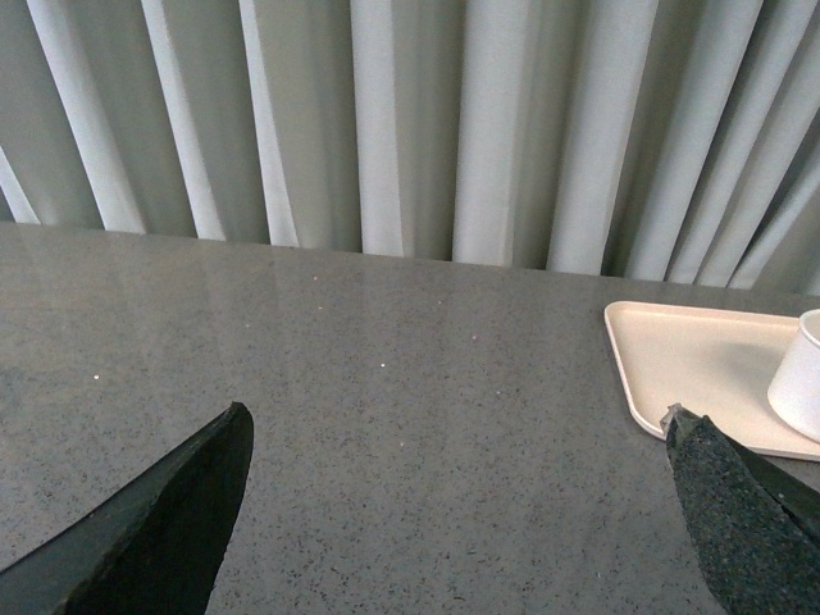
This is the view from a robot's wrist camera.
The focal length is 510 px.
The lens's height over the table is 308 millimeters.
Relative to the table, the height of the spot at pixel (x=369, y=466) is 0 millimeters.
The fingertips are 237 millimeters off the table.
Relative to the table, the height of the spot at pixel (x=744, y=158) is 168 millimeters.
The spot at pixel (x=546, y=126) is 183 millimeters above the table.
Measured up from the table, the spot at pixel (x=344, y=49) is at 259 millimeters.
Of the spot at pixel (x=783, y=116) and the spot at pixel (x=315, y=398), the spot at pixel (x=315, y=398) is lower.
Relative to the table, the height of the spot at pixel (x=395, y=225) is 49 millimeters.
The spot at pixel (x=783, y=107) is 223 millimeters above the table.
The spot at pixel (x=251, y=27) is 283 millimeters above the table.
